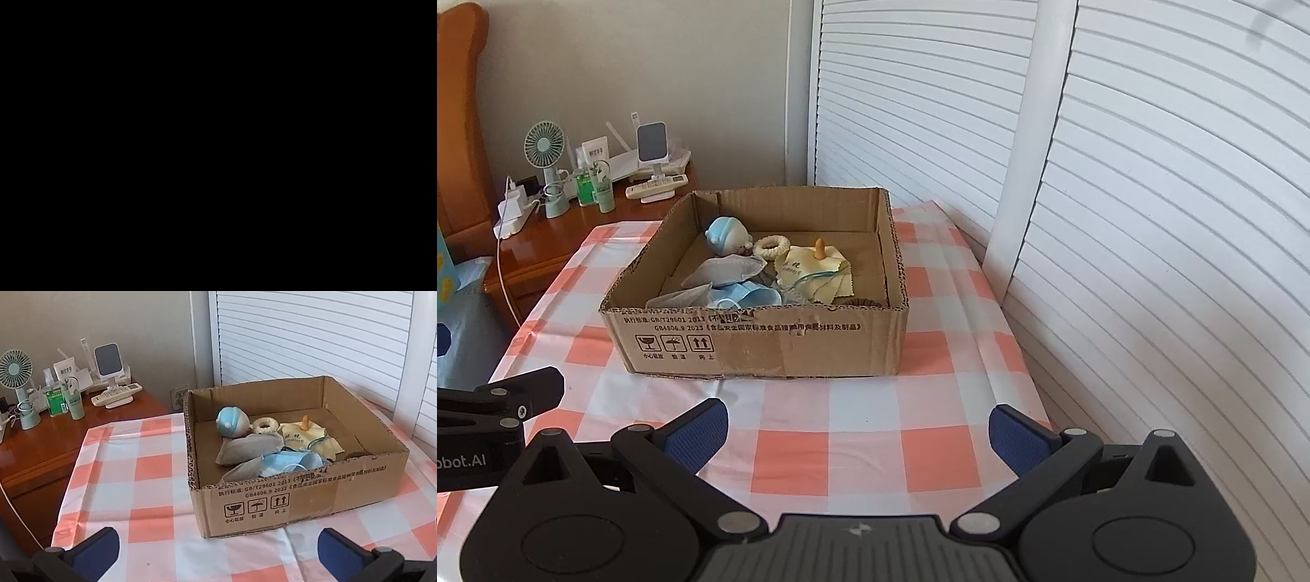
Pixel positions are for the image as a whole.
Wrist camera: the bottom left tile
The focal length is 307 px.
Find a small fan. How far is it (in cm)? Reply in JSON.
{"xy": [13, 380], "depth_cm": 63.4}
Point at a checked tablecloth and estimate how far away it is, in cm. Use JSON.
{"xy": [156, 576], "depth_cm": 29.8}
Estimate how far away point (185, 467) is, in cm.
44.3
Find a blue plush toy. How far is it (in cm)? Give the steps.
Location: (231, 420)
Edges: (216, 422), (249, 422)
Size in the image = 249 - 216 = 33 px
Real size ≈ 4.8 cm
Distance from the camera = focal length · real size / size in the image = 307 · 4.8 / 33 = 44.7 cm
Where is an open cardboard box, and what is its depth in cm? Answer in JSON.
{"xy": [305, 499], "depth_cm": 31.6}
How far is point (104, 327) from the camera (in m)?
0.88
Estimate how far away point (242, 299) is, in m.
0.84
